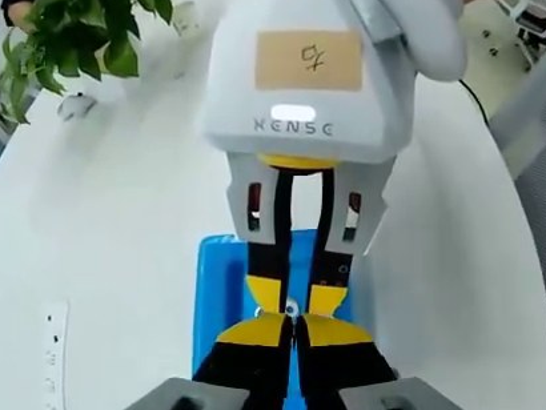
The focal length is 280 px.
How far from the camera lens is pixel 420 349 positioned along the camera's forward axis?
201 mm

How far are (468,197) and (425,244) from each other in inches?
3.14

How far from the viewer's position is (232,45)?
0.063m

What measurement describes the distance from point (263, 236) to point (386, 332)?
157mm

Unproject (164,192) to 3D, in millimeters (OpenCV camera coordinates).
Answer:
(-139, -15, 340)

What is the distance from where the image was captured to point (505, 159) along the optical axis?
298mm

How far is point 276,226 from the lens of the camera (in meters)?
0.149

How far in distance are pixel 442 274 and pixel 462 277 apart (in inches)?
0.88

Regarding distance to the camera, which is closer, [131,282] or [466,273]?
[466,273]

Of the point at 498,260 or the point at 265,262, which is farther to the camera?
the point at 498,260

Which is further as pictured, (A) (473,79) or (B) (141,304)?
(A) (473,79)

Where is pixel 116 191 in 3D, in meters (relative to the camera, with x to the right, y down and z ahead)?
(-0.226, -0.017, 0.361)

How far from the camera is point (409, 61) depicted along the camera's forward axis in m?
0.078

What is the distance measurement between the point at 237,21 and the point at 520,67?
7.750ft

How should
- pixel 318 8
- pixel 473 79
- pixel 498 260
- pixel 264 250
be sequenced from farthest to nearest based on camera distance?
pixel 473 79 → pixel 498 260 → pixel 264 250 → pixel 318 8

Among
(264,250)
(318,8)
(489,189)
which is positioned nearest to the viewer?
(318,8)

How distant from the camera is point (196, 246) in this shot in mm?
295

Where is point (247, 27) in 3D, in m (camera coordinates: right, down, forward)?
(-0.007, -0.045, 0.061)

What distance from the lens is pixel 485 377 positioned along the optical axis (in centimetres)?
16.8

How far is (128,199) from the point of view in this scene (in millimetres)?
348

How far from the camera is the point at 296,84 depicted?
2.37 inches

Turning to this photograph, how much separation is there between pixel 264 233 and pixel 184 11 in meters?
0.592

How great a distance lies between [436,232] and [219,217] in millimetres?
231
